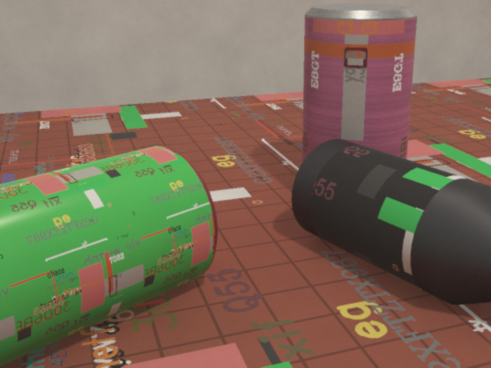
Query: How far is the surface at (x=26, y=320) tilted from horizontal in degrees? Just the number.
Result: 81
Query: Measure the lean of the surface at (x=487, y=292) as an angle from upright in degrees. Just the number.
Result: 28
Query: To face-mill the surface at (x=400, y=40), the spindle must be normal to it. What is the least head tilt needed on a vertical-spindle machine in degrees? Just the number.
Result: 90
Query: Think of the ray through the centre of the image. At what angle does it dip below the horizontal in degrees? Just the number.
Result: 21
